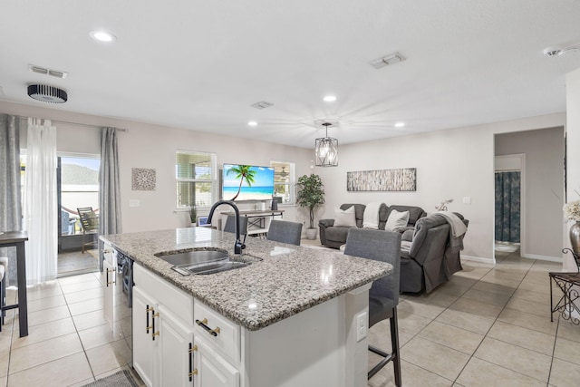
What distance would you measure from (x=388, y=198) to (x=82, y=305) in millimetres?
5742

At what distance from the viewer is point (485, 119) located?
4840 millimetres

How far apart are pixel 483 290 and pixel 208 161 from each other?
5166 mm

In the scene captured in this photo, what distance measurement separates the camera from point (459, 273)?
4520 millimetres

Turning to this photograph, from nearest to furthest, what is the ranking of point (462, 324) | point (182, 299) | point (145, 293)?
point (182, 299) < point (145, 293) < point (462, 324)

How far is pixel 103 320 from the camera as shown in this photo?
293 centimetres

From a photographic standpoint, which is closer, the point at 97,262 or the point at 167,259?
the point at 167,259

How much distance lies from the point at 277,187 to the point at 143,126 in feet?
11.3

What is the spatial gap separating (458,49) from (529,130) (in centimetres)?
403

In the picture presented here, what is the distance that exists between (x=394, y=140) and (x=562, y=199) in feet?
10.2

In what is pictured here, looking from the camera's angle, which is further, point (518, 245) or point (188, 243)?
point (518, 245)

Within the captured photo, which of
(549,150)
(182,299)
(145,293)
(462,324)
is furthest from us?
(549,150)

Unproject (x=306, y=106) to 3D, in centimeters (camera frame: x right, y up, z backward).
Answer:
(24, 122, -404)

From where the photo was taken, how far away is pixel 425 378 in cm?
201

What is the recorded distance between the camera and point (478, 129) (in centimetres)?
524

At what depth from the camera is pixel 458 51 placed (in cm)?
248

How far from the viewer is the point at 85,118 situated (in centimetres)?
450

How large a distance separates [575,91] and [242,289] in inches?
150

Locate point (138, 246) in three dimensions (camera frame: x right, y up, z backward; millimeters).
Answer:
(-1131, -392, -2143)

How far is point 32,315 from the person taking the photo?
302cm

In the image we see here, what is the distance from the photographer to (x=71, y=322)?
2891 mm

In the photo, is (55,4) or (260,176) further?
(260,176)

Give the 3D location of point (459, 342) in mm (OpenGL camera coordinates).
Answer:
(1453, -1278, -2473)
